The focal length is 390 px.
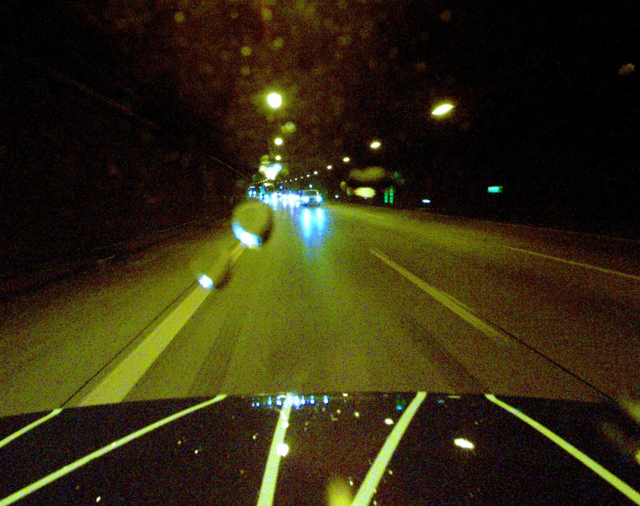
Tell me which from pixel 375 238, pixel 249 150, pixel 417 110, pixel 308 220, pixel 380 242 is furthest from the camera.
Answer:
pixel 249 150

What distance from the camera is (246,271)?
8631 millimetres

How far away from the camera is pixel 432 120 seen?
1729 centimetres

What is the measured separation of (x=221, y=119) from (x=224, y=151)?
977 cm

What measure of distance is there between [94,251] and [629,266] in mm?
12399

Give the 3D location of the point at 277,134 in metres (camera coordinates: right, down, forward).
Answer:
(-2.43, -6.79, 21.66)

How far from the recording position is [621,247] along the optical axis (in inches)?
433

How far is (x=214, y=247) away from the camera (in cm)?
1256

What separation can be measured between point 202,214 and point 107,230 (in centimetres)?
1265

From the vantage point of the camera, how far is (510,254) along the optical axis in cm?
1029

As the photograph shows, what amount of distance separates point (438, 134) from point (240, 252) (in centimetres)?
1542

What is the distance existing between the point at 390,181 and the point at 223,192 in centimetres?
1755

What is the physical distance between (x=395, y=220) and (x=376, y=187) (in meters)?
24.5

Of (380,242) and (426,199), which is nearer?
(380,242)

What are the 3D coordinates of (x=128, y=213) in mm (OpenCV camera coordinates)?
(-6172, -1255, 12097)

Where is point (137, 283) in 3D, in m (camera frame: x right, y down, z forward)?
(-3.61, 0.62, 7.61)

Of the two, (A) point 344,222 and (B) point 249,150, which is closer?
(A) point 344,222

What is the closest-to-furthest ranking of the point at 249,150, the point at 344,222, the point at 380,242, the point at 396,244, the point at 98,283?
the point at 98,283
the point at 396,244
the point at 380,242
the point at 344,222
the point at 249,150

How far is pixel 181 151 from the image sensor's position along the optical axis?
17952 millimetres

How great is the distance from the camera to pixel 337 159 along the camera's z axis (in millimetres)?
38599

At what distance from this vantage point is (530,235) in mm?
14030

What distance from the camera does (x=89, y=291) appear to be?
710cm

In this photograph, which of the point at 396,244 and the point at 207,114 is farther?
the point at 207,114
